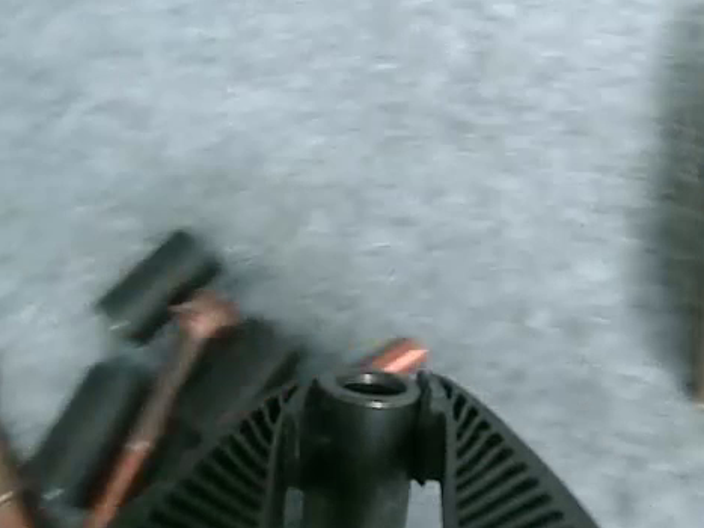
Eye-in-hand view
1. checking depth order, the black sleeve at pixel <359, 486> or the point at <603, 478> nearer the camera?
The black sleeve at pixel <359, 486>, by the look of it.
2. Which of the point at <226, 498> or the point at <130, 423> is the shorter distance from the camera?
The point at <226, 498> is in front.
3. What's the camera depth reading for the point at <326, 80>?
It's roughly 25.0 centimeters from the lens.
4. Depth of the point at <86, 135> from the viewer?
Looks like 24.2 centimeters.
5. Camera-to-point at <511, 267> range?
Roughly 20.2 centimeters from the viewpoint.
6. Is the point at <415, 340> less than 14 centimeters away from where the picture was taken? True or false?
false
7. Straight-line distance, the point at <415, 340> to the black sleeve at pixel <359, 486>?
Looks like 8.0 centimeters.
